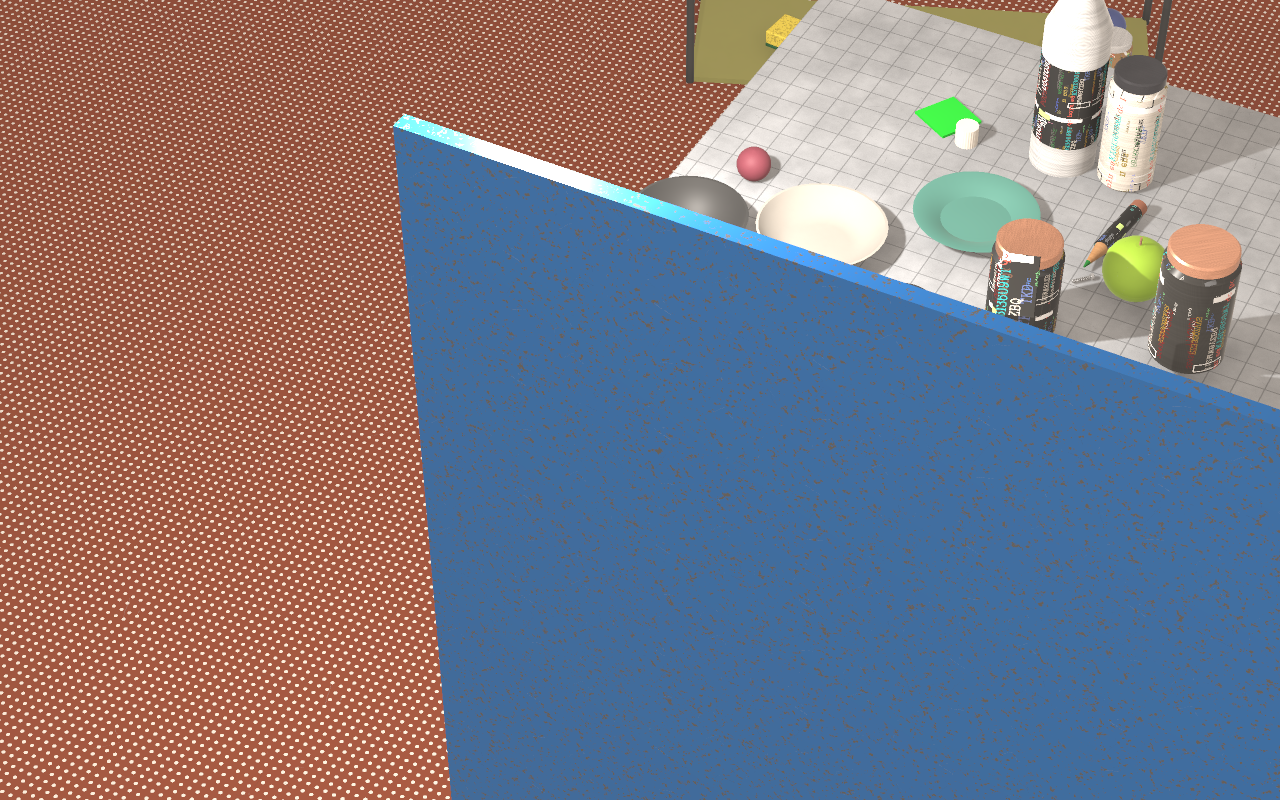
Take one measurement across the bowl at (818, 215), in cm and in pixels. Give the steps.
Physical span ≈ 14.0 cm
Endpoints: (769, 199), (885, 238)
Span in pixels = √((885 - 769)² + (238 - 199)²) = 122 px
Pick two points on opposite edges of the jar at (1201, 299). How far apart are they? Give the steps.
Physical span ≈ 7.8 cm
Endpoints: (1157, 291), (1233, 306)
Span in pixels = √((1233 - 1157)² + (306 - 291)²) = 77 px
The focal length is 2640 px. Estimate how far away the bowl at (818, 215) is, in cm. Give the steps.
Distance = focal length · physical span / span in pixels = 2640 · 14.0 / 122 = 303.0 cm
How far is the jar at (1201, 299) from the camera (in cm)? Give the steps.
Distance = focal length · physical span / span in pixels = 2640 · 7.8 / 77 = 267.4 cm
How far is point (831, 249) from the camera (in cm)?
294.0
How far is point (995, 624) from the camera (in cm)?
244.4
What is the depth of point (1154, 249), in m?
2.843
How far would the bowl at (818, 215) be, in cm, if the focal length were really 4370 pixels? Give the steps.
Distance = focal length · physical span / span in pixels = 4370 · 14.0 / 122 = 501.5 cm
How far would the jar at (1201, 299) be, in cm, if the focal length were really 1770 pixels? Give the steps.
Distance = focal length · physical span / span in pixels = 1770 · 7.8 / 77 = 179.3 cm
